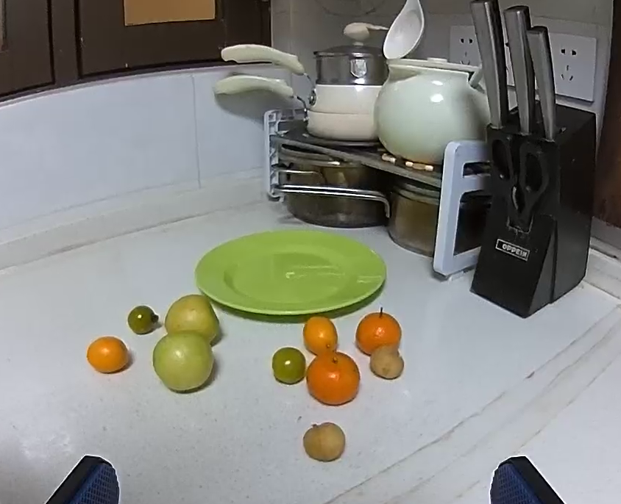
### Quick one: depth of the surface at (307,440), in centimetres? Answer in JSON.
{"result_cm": 29.0}

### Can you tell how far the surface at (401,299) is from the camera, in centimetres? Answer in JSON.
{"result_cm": 50.3}

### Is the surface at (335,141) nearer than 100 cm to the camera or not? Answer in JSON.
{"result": true}

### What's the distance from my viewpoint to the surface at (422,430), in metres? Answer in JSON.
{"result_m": 0.317}

